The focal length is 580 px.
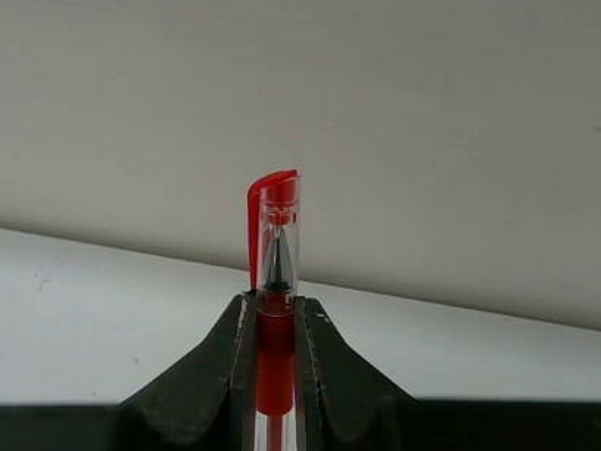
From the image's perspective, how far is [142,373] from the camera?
394 mm

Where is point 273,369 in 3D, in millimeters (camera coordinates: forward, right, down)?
(135, -6, 33)

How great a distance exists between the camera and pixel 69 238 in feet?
1.535

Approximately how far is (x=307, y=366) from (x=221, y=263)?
0.369 metres

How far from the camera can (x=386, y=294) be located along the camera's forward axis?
45.9 cm

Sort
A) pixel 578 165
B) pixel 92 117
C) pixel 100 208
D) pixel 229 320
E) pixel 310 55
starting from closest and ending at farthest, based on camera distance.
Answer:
pixel 229 320
pixel 310 55
pixel 578 165
pixel 92 117
pixel 100 208

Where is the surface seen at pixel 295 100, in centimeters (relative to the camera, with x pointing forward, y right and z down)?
(33.4, -0.3, -7.1)

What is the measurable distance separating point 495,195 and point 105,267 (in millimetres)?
291

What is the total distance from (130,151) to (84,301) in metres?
0.125

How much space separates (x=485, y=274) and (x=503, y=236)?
4.3 cm

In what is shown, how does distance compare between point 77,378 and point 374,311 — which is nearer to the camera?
point 77,378

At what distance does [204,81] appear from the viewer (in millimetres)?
334

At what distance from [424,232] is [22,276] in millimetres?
304

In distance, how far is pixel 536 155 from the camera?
339 millimetres

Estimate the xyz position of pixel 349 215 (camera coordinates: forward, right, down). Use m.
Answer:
(0.400, 0.033, -0.006)

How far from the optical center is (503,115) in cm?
32.2

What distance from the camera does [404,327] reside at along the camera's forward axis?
43.4 centimetres

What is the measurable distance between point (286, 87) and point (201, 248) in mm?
172

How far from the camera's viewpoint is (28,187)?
42.9 centimetres

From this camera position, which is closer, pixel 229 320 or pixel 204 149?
pixel 229 320

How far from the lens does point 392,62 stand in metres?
0.307

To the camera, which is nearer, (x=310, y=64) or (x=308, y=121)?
(x=310, y=64)

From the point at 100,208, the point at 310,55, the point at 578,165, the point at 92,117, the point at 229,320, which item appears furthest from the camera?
the point at 100,208
